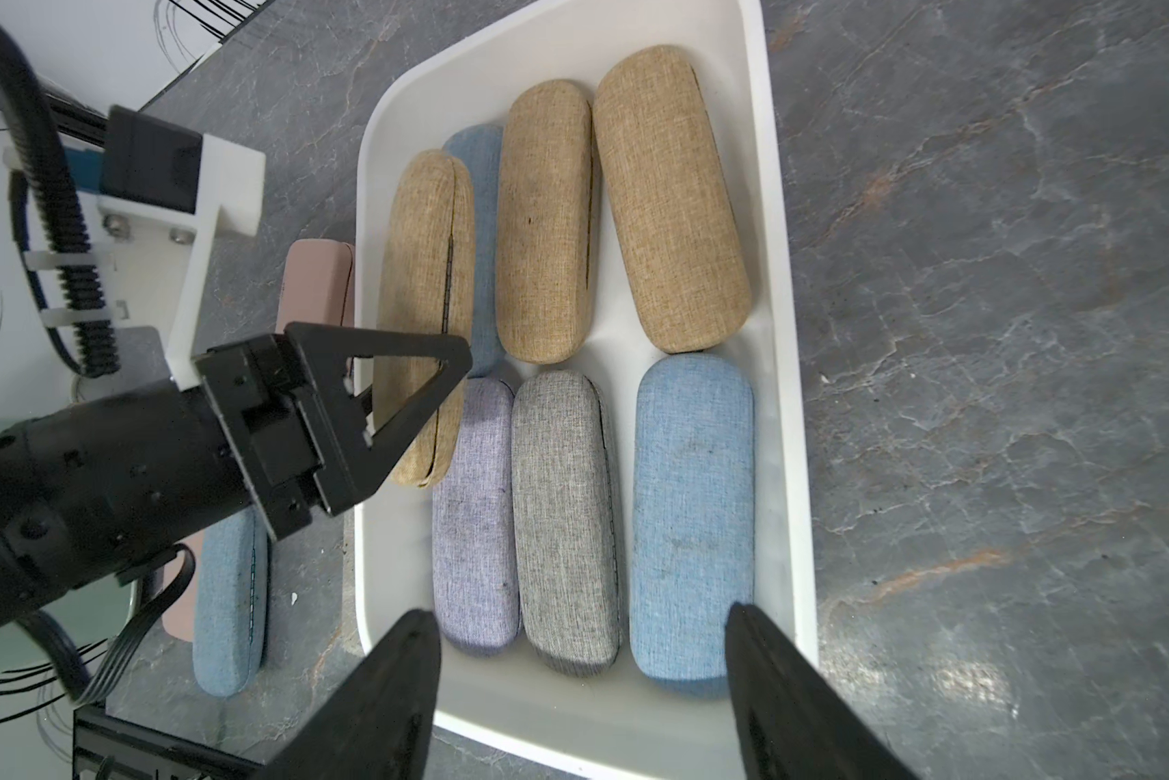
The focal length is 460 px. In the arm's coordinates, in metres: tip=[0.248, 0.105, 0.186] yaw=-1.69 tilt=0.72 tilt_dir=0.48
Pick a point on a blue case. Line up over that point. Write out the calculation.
Blue case: at (692, 510)
Where the gripper would land: (715, 514)
Offset right in the image ≈ -0.010 m
Offset up in the image ≈ 0.001 m
Image right, in the arm's axes = (cos(yaw), sin(yaw)) = (cos(-1.69), sin(-1.69)) = (-0.119, -0.993)
Image up, in the arm's axes = (-sin(yaw), cos(yaw)) = (0.993, -0.119)
Move = offset right · image right + offset up · image up = -0.010 · (-0.119, -0.993) + 0.001 · (0.993, -0.119) = (0.002, 0.010) m
Target = tip + move = (0.248, 0.105) + (0.002, 0.010) = (0.250, 0.115) m
Distance to move = √(0.002² + 0.010²) = 0.010 m
Already lined up (within 0.02 m)? 0.010 < 0.02, so yes
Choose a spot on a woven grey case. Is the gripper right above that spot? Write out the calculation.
Woven grey case: at (560, 425)
Where the gripper would land: (715, 514)
Offset right in the image ≈ -0.081 m
Offset up in the image ≈ 0.039 m
Image right, in the arm's axes = (cos(yaw), sin(yaw)) = (cos(-1.69), sin(-1.69)) = (-0.119, -0.993)
Image up, in the arm's axes = (-sin(yaw), cos(yaw)) = (0.993, -0.119)
Move = offset right · image right + offset up · image up = -0.081 · (-0.119, -0.993) + 0.039 · (0.993, -0.119) = (0.048, 0.076) m
Target = tip + move = (0.248, 0.105) + (0.048, 0.076) = (0.296, 0.181) m
Distance to move = √(0.048² + 0.076²) = 0.090 m
Lined up (within 0.02 m)? 0.090 ≥ 0.02, so no
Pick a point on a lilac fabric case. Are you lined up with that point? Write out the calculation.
Lilac fabric case: at (474, 553)
Where the gripper would land: (715, 514)
Offset right in the image ≈ -0.140 m
Offset up in the image ≈ -0.033 m
Image right, in the arm's axes = (cos(yaw), sin(yaw)) = (cos(-1.69), sin(-1.69)) = (-0.119, -0.993)
Image up, in the arm's axes = (-sin(yaw), cos(yaw)) = (0.993, -0.119)
Move = offset right · image right + offset up · image up = -0.140 · (-0.119, -0.993) + (-0.033) · (0.993, -0.119) = (-0.016, 0.143) m
Target = tip + move = (0.248, 0.105) + (-0.016, 0.143) = (0.232, 0.248) m
Distance to move = √((-0.016)² + 0.143²) = 0.144 m
Lined up (within 0.02 m)? 0.144 ≥ 0.02, so no
